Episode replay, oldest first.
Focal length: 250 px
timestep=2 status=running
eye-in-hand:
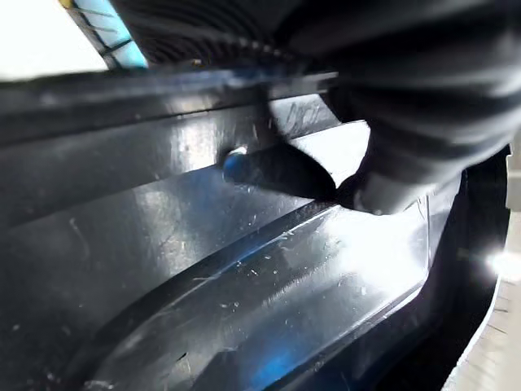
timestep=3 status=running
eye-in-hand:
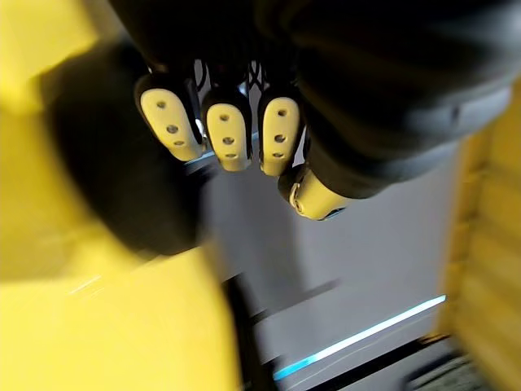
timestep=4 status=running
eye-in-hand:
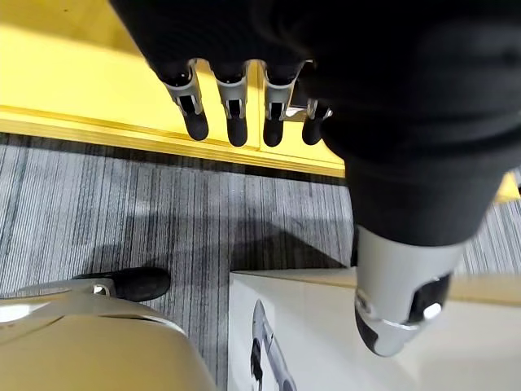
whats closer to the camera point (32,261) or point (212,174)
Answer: Point (32,261).
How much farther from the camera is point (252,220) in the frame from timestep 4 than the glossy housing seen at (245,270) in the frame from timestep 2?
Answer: 55.0 cm.
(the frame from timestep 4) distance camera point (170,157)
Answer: About 59.4 cm.
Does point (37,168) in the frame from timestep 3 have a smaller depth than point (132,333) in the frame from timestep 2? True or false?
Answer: False.
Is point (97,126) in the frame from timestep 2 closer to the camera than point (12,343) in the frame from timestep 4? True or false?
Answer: True.
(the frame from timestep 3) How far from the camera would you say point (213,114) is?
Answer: About 8.6 cm.
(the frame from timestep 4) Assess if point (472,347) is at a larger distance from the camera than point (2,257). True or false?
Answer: False.
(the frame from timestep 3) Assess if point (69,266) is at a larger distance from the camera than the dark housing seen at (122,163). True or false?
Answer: False.
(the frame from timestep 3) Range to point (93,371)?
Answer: About 10.3 cm.
